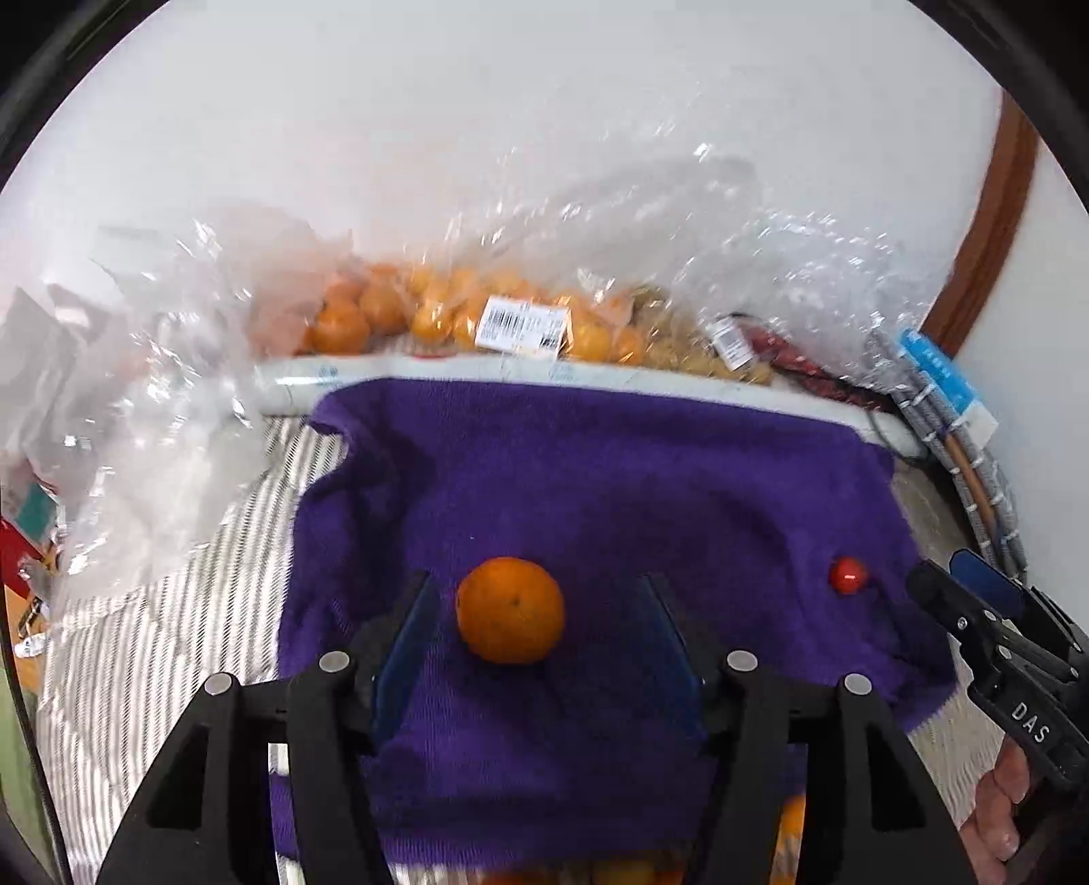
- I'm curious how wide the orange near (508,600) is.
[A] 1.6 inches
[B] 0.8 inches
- [A] 1.6 inches
